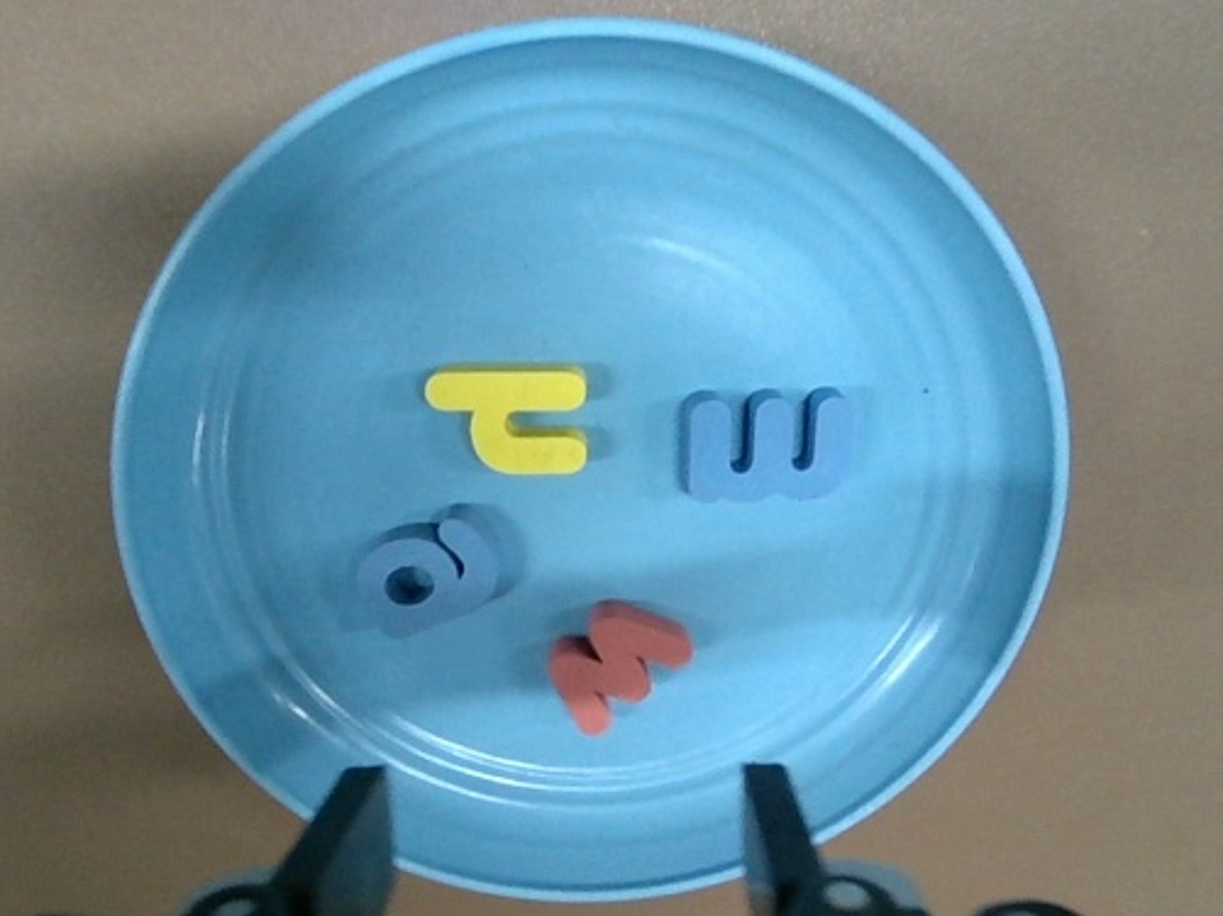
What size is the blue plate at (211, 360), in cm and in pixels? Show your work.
True size ≈ 19.2 cm
Opposite edges: (113, 460), (1067, 460)
Size in pixels = 1067 - 113 = 954 px
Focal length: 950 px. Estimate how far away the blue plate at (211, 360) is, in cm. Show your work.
Distance from the camera = focal length × true size / size in pixels = 950 × 19.2 / 954 = 19.1 cm
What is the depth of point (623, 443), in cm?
21.2
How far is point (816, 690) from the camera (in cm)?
23.2
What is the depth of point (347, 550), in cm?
21.6
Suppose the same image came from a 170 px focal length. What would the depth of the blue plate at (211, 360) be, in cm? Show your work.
Distance from the camera = focal length × true size / size in pixels = 170 × 19.2 / 954 = 3.4 cm
